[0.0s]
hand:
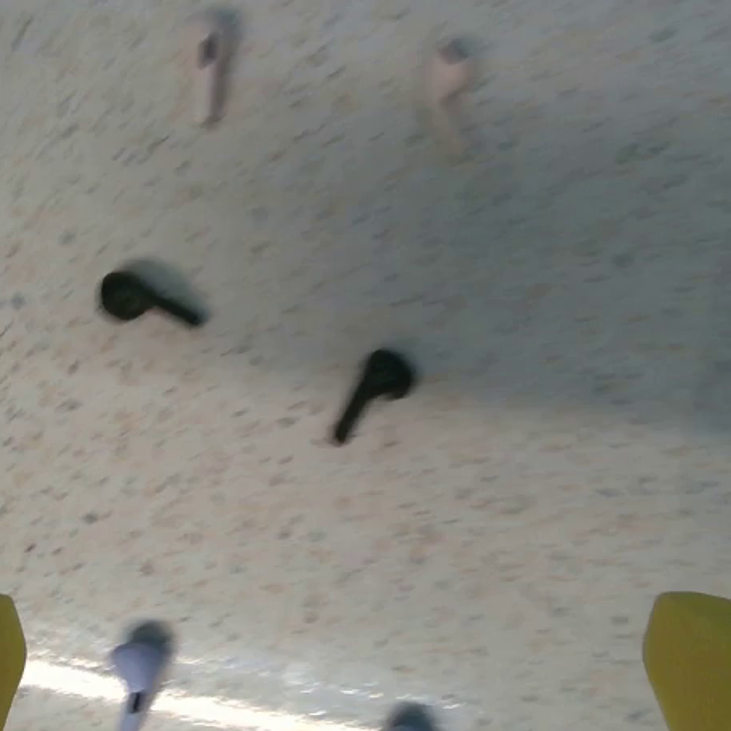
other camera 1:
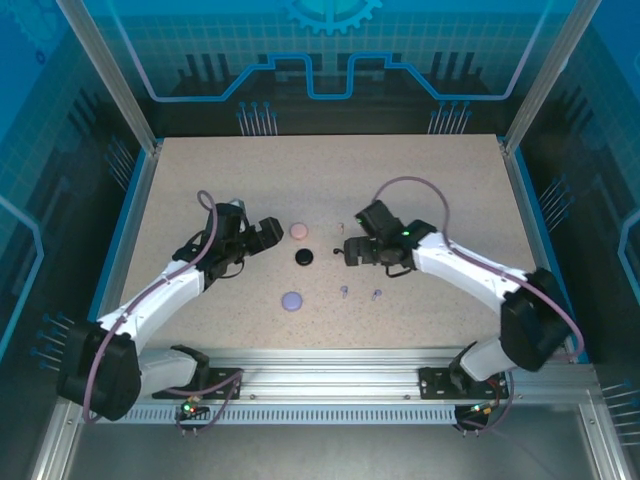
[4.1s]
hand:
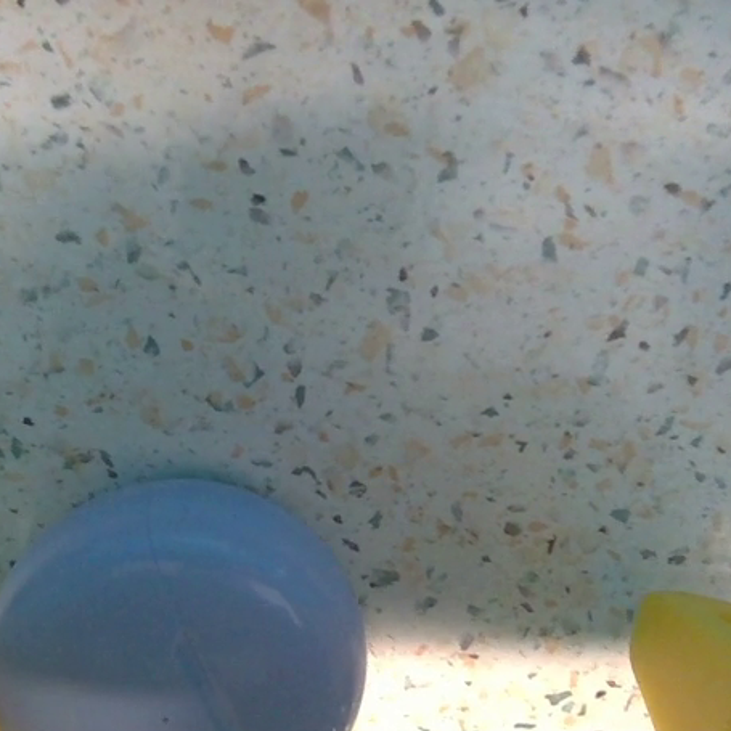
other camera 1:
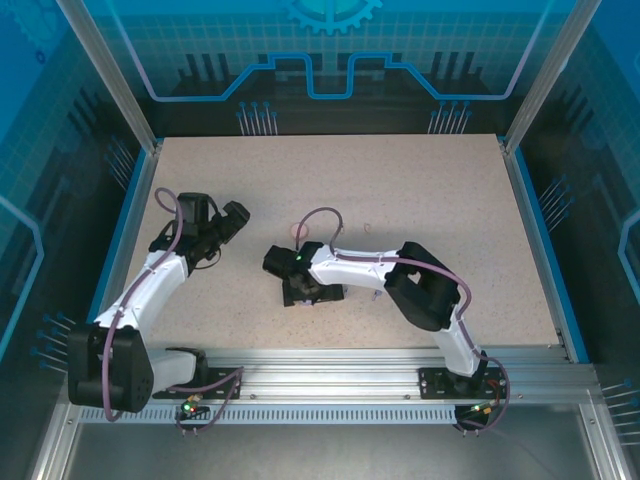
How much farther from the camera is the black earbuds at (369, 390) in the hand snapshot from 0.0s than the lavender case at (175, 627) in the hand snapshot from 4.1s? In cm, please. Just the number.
10.4
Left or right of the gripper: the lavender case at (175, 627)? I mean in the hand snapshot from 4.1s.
left
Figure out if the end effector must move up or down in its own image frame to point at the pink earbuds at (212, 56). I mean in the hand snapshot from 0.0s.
up
